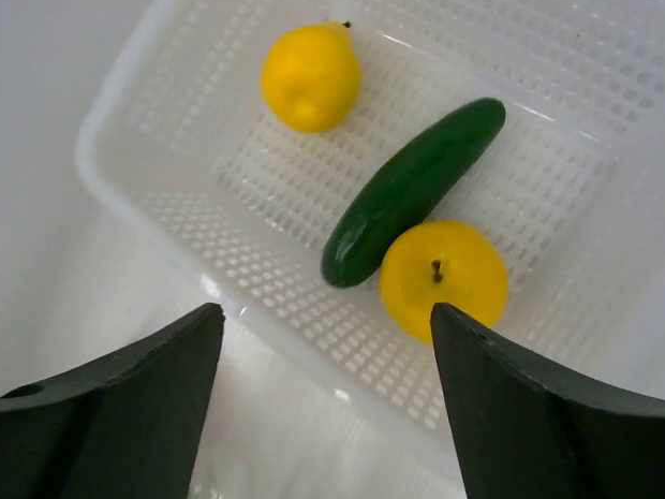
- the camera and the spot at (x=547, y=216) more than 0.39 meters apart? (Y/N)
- N
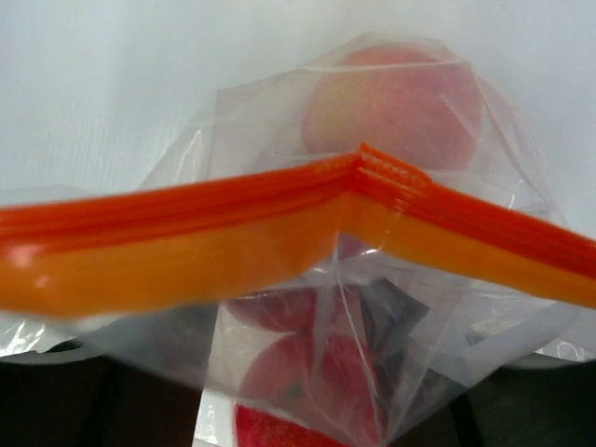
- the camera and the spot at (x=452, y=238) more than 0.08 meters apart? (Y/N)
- Y
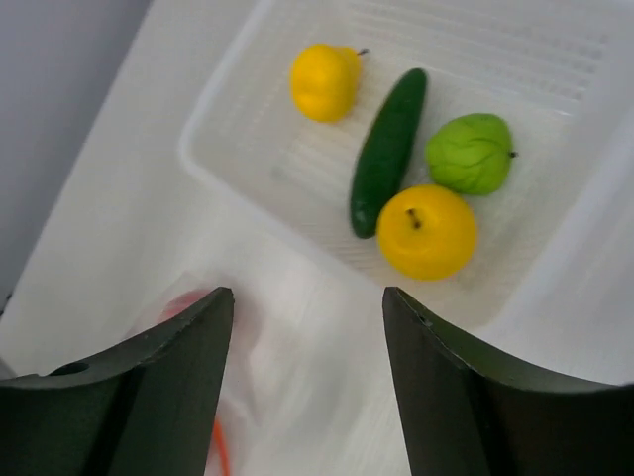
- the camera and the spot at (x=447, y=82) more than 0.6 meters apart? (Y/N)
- N
